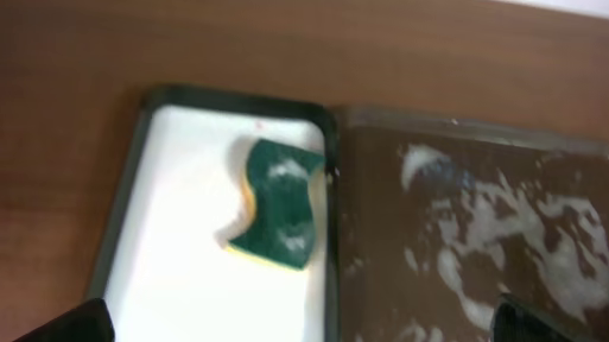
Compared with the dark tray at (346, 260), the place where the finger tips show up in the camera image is lower.
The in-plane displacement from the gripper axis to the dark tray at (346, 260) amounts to 4 cm to the right and 15 cm down.
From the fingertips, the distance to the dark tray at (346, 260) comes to 27 cm.
